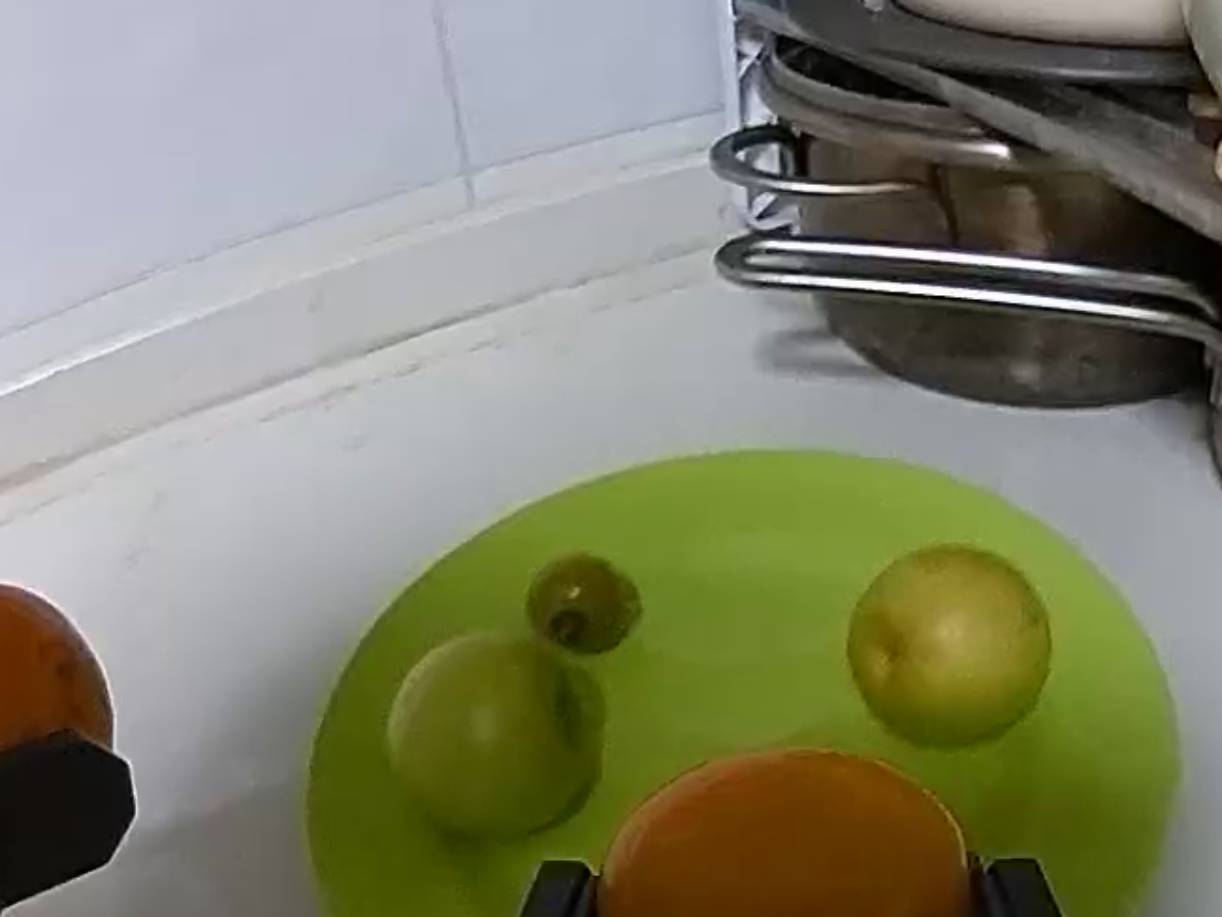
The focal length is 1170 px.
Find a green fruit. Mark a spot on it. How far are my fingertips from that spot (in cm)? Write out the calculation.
Where the fingertips would meet: pixel (796, 898), depth ~ 12.9 cm
Green fruit: pixel (492, 731), depth ~ 25.8 cm
Forward = object depth - fingertip depth = 25.8 - 12.9 = 12.9 cm
Right of the fingertips ~ -6.8 cm
Down from the fingertips ~ -0.2 cm
Straight-line distance = sqrt(forward**2 + right**2 + down**2) = sqrt(12.9**2 + (-6.8)**2 + (-0.2)**2) = 14.6 cm
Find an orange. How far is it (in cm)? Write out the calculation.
Pixel: (786, 900)
Opposite edges: (599, 901), (968, 901)
Size in the image = 968 - 599 = 369 px
Real size ~ 3.7 cm
Distance = focal length * real size / size in the image = 1170 * 3.7 / 369 = 11.7 cm
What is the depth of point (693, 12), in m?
0.48
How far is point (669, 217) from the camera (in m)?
0.52
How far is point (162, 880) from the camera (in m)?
0.28
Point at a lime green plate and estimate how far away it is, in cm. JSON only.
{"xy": [754, 562], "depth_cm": 35.4}
